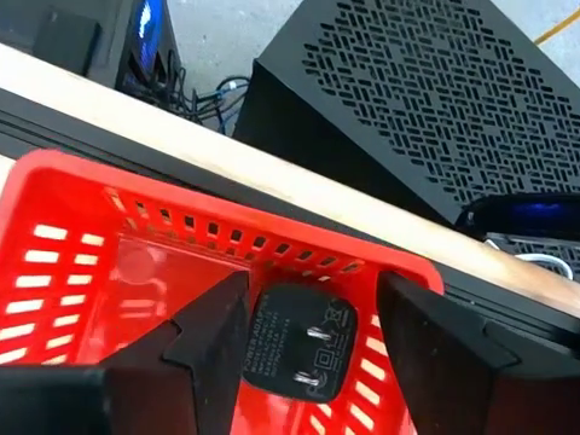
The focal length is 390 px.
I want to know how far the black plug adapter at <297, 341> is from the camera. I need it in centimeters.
11.7 centimeters
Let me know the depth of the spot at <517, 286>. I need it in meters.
0.162 meters
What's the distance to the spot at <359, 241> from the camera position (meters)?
0.104 meters
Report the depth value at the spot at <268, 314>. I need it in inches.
4.6 inches
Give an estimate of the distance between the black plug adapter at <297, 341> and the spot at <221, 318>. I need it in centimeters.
4.7 centimeters
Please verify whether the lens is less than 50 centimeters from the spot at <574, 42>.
no
